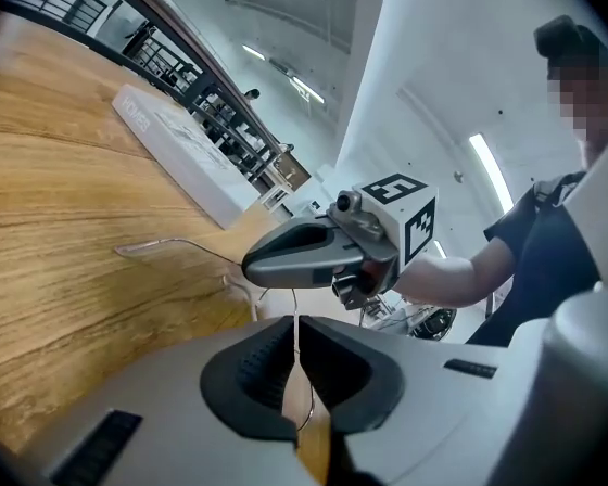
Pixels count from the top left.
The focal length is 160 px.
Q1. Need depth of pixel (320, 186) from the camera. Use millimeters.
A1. ~4863 millimeters

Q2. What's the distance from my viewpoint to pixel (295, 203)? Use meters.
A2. ~5.012 meters

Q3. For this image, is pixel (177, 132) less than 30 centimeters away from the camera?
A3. yes

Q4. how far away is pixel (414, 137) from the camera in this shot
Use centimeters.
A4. ~267.6 centimeters

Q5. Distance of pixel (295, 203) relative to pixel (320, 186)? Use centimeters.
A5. ~94.2 centimeters

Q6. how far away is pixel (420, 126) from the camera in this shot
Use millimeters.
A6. ~2302 millimeters

